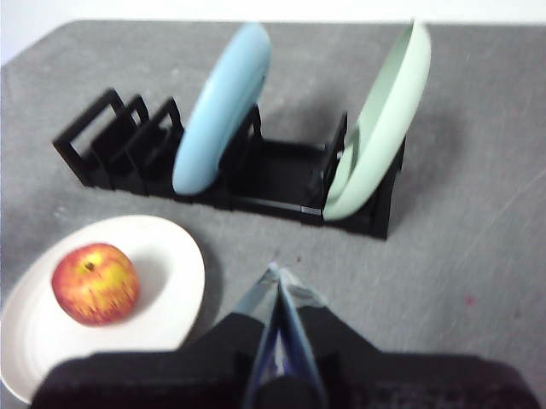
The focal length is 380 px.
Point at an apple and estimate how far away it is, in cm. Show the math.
Position in the image: (95, 283)
Opposite edges: (82, 245), (109, 324)
Size in the image = sqrt((109 - 82)^2 + (324 - 245)^2) = 83 px
Actual size: about 7.7 cm
Depth = focal length * actual size / size in the image = 380 * 7.7 / 83 = 35.3 cm
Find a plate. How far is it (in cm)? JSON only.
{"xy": [171, 256], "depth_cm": 41.7}
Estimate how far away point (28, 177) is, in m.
0.56
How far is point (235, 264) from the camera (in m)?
0.41
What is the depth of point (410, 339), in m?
0.33
